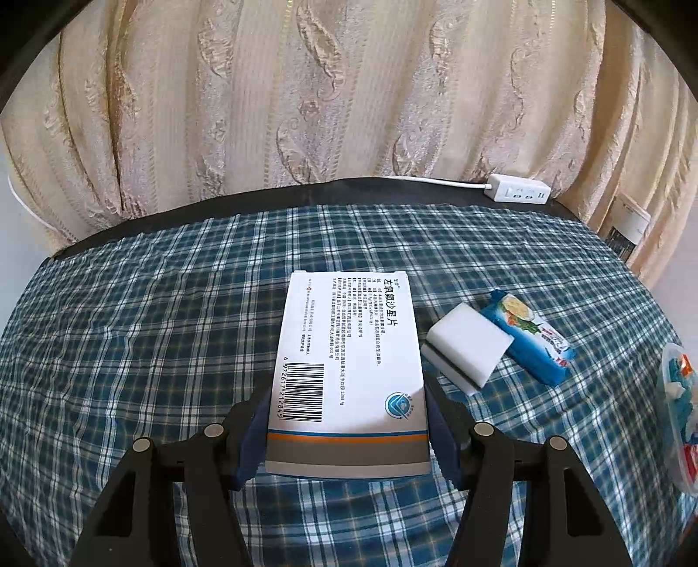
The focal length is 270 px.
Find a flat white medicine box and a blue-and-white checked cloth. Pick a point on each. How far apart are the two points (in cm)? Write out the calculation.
Flat white medicine box: pixel (349, 349), depth: about 11.5 cm
Blue-and-white checked cloth: pixel (175, 332), depth: about 18.9 cm
Difference across the image: about 14.6 cm
Depth difference = 18.9 - 11.5 = 7.4 cm
Distance = sqrt(difference across the image^2 + depth difference^2) = sqrt(14.6^2 + 7.4^2) = 16.4 cm
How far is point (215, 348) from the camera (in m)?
0.18
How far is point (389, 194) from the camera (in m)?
0.36
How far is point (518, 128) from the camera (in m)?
0.33
